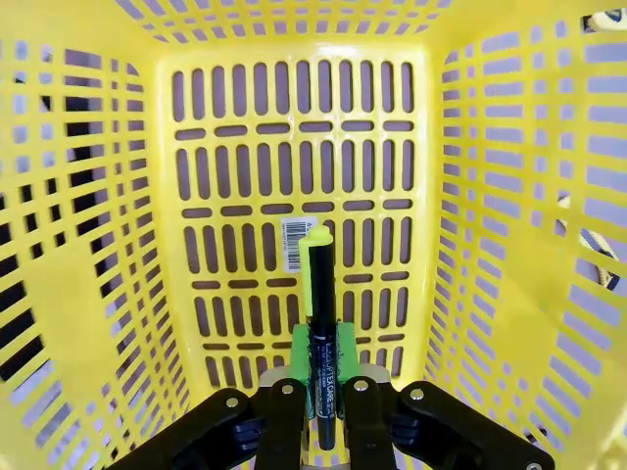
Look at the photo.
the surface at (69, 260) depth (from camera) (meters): 0.135
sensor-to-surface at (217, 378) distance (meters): 0.275
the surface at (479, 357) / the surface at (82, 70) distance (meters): 0.269
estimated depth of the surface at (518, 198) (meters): 0.150
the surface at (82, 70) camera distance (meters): 0.134
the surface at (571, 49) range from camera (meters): 0.099
